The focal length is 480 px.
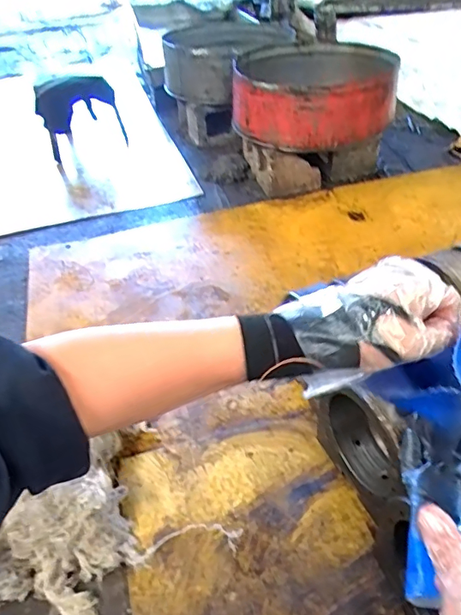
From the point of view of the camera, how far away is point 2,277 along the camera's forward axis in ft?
4.60

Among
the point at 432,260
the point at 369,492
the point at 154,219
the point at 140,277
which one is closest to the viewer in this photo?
the point at 369,492

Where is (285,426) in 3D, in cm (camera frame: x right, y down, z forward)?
(11.4, 24.7, 99.8)

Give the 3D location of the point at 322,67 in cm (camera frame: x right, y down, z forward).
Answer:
(33.1, -86.3, 173.2)

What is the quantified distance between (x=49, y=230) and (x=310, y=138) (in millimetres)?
907

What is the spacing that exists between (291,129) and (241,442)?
99.5cm

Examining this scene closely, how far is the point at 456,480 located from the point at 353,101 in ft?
3.94

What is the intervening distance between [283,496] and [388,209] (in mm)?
1052

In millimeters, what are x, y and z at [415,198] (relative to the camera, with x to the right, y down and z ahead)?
(612, -362, 1600)

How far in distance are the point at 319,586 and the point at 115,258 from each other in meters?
1.04

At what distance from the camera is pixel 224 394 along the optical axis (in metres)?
1.06

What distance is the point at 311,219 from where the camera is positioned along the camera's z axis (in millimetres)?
1554

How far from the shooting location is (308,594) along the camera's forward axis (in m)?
0.76

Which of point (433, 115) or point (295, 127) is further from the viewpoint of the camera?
point (433, 115)

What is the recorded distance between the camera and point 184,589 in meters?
0.77

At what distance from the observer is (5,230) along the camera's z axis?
169.4 cm

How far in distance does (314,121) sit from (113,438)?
1.10m

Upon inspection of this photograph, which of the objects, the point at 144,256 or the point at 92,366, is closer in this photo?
the point at 92,366

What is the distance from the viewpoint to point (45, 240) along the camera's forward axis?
1.53m

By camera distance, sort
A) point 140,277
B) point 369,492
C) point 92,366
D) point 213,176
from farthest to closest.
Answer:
1. point 213,176
2. point 140,277
3. point 369,492
4. point 92,366

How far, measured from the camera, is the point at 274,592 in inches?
30.05

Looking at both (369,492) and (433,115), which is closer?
(369,492)

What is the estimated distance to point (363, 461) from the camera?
86.6cm
